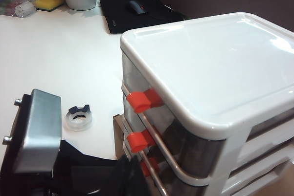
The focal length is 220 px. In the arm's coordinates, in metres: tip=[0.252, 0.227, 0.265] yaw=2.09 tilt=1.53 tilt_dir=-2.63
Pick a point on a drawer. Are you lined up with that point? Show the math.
Drawer: at (212, 79)
Spot straight below the gripper: (129, 166)
Offset right in the image ~ 0.049 m
Offset up in the image ~ 0.068 m
Image right, in the arm's axes = (cos(yaw), sin(yaw)) = (cos(2.09), sin(2.09)) = (-0.496, 0.868)
Image up, in the arm's axes = (-sin(yaw), cos(yaw)) = (-0.868, -0.496)
Move = offset right * image right + offset up * image up = 0.049 * (-0.496, 0.868) + 0.068 * (-0.868, -0.496) = (-0.083, 0.009) m
New position = tip + move = (0.252, 0.227) + (-0.083, 0.009) = (0.169, 0.236) m
Distance to move = sqrt((-0.083)**2 + 0.009**2) = 0.083 m
Lined up (within 0.02 m)? 0.083 >= 0.02, so no
